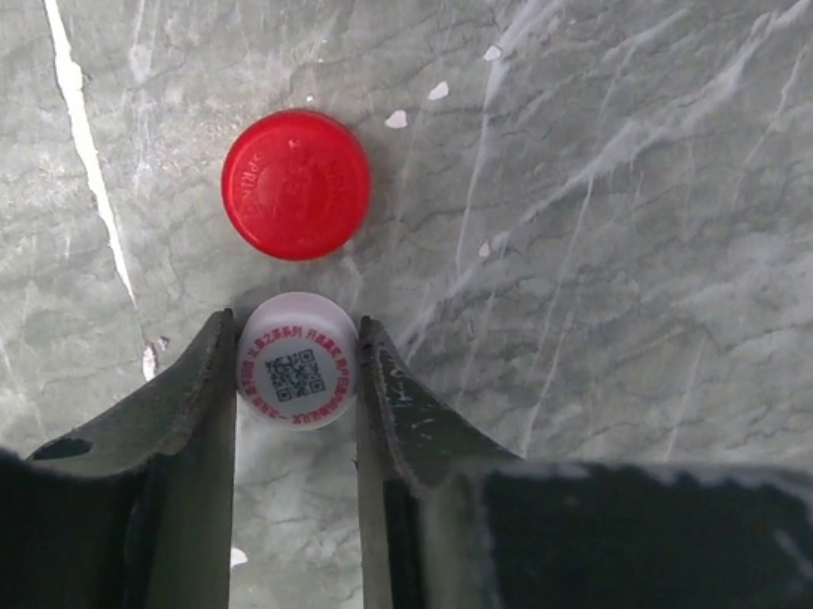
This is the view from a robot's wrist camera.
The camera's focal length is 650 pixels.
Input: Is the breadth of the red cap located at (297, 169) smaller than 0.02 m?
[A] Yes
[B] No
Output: [B]
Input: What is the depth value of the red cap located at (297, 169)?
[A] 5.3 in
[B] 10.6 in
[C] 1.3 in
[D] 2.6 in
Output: [A]
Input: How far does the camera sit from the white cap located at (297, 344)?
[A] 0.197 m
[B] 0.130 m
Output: [B]
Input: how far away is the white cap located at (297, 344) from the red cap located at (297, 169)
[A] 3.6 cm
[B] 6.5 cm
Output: [A]
